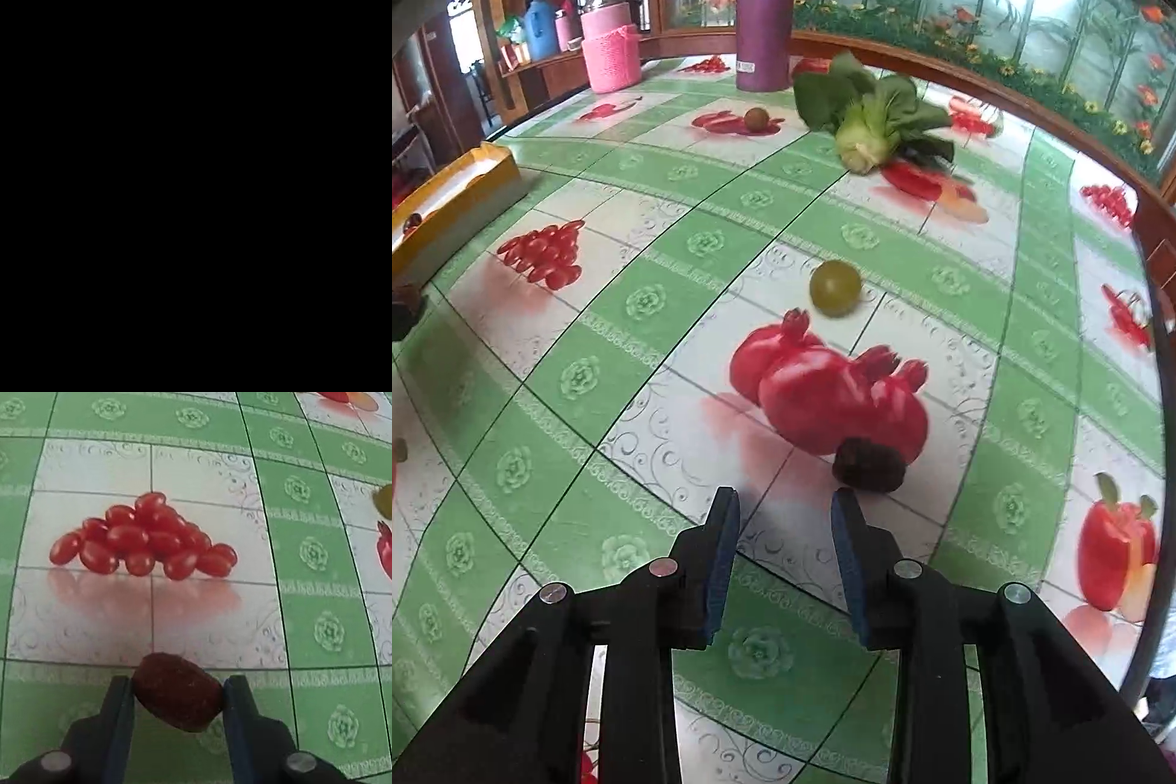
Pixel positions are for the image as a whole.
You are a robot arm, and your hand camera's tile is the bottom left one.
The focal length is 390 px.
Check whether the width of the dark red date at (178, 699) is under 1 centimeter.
Nope
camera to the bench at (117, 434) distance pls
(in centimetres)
Roughly 23.4 centimeters
